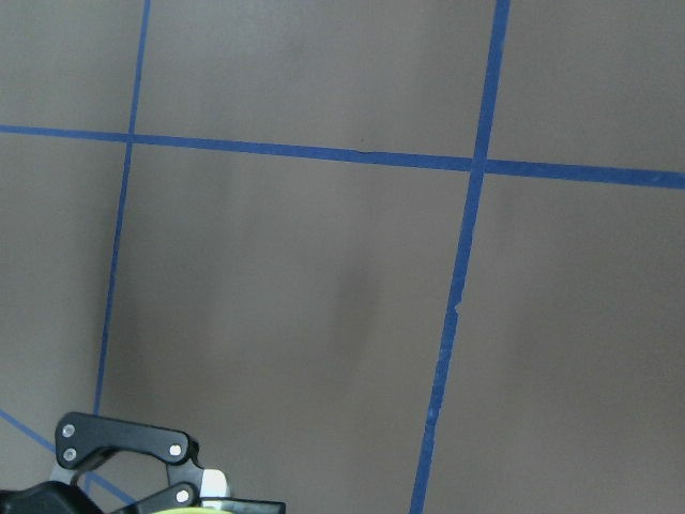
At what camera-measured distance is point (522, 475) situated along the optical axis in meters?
0.333

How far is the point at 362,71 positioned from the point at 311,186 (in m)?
0.103

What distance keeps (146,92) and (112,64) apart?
74mm

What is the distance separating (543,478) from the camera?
0.327m

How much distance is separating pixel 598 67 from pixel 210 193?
0.347 meters

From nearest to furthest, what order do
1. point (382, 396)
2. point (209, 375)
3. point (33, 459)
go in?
point (382, 396) < point (209, 375) < point (33, 459)

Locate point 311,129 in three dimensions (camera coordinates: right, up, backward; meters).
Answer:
(-0.026, 0.109, -0.426)

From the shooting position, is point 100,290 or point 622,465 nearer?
point 622,465

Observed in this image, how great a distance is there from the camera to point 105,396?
570 millimetres

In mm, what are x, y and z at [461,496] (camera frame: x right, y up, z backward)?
(86, -173, -354)

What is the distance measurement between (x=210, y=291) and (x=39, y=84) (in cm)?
41.5

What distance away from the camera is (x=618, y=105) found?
1.009 feet

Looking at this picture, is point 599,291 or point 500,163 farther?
point 500,163

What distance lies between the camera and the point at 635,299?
301 millimetres

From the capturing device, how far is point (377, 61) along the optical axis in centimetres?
39.5

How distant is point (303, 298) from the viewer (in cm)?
42.8

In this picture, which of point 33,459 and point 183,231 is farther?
point 33,459

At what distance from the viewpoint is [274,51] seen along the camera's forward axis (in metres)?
0.450

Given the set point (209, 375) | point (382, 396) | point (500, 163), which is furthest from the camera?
point (209, 375)

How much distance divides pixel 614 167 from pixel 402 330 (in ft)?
0.597

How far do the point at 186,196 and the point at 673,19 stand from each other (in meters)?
0.424

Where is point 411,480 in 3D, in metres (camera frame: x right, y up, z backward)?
(0.052, -0.171, -0.374)

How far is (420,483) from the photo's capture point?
1.216 feet
